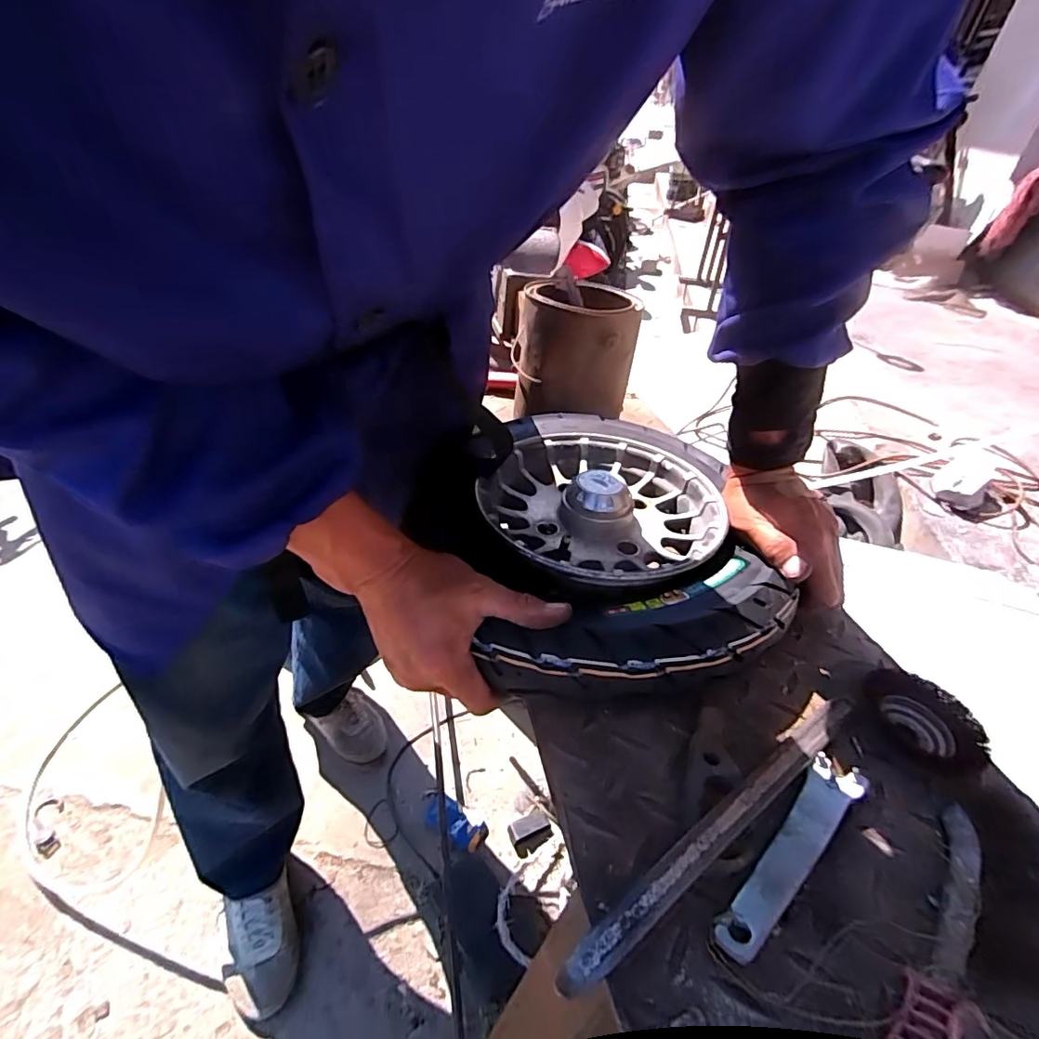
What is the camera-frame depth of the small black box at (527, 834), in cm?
94.8
